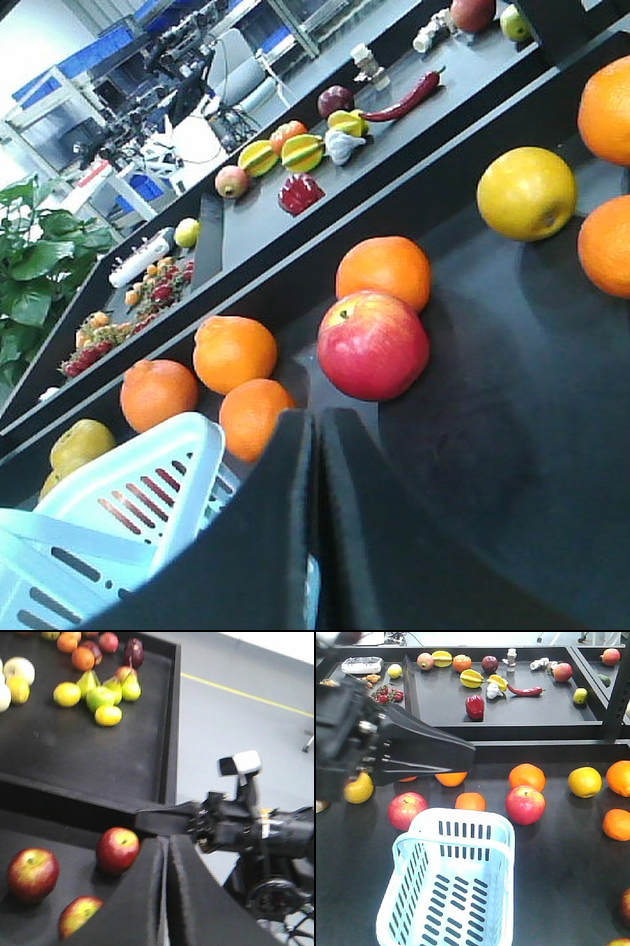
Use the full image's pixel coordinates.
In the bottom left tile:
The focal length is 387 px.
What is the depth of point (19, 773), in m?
0.725
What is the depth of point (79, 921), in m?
0.526
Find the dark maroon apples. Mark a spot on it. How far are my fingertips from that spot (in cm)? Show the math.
Where the fingertips would meet: pixel (167, 864), depth ≈ 12.0 cm
Dark maroon apples: pixel (34, 873), depth ≈ 56.6 cm
Ahead = object depth - fingertip depth = 56.6 - 12.0 = 44.6 cm
Right of the fingertips ≈ -19.2 cm
Down from the fingertips ≈ 12.4 cm
Distance = √(ahead² + right² + down²) = √(44.6² + (-19.2)² + 12.4²) = 50.1 cm
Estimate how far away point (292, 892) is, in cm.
48.1
